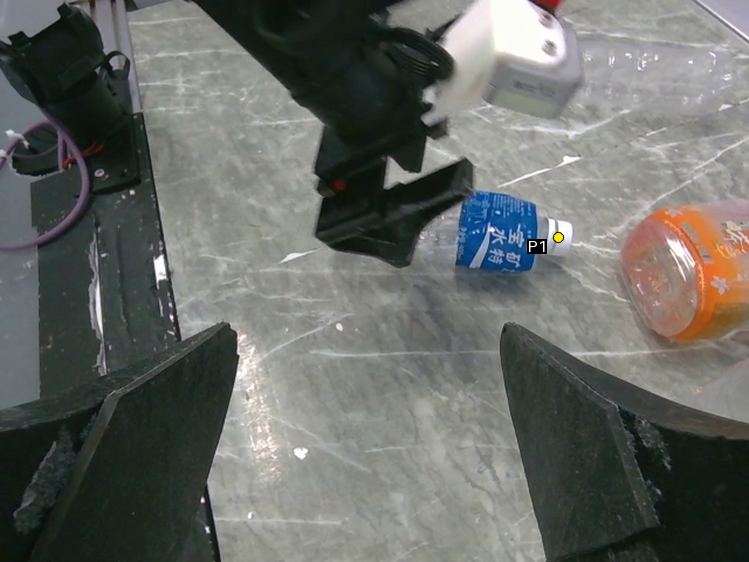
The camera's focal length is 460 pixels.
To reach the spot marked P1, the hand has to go right.
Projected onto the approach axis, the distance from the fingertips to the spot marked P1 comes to 19.4 cm.
